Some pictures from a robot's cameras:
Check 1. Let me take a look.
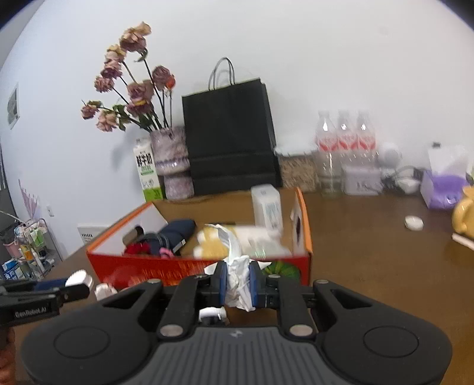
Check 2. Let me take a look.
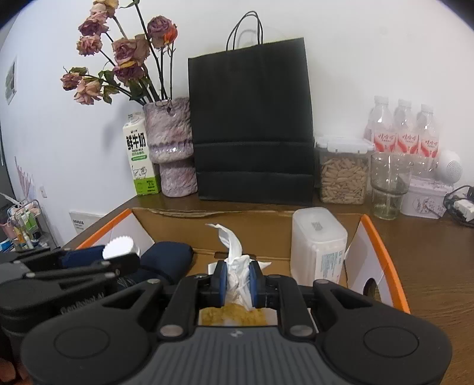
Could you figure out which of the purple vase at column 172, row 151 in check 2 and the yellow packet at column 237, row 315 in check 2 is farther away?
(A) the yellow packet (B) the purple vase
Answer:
B
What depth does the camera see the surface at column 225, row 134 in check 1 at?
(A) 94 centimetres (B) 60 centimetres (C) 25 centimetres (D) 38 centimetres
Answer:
B
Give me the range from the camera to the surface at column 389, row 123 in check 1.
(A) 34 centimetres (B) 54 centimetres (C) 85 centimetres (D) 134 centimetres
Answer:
B
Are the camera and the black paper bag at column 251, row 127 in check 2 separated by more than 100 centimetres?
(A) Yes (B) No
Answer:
B
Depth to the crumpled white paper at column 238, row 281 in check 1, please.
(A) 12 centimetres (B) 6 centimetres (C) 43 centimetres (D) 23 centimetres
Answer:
A
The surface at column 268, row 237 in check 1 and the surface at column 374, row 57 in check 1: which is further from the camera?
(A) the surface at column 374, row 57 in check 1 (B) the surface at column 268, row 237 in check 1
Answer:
A
